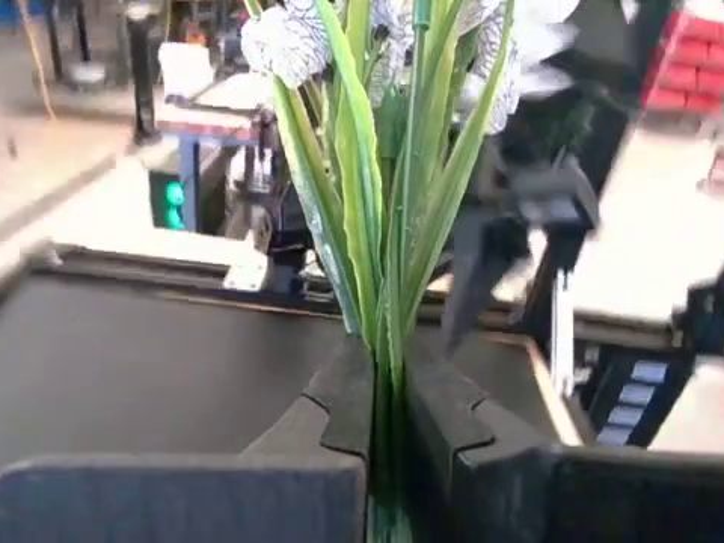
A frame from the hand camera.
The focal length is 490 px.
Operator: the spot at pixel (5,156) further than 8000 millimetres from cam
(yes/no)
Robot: no
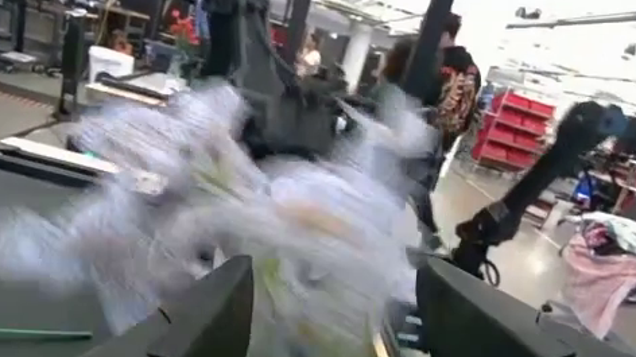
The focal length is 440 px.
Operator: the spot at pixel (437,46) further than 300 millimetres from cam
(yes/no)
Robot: yes
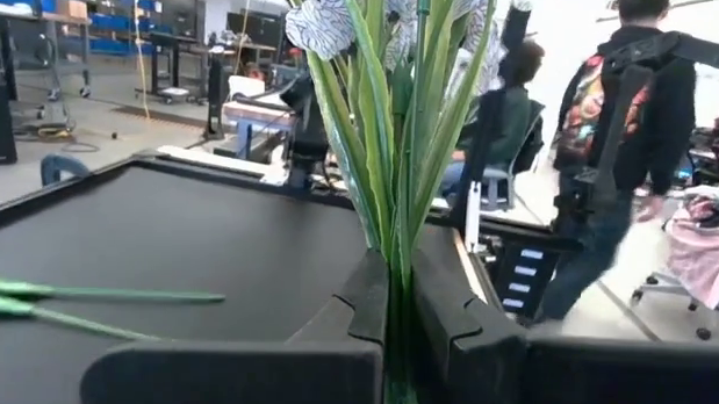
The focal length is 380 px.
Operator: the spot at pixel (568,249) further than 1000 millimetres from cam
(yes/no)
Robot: no
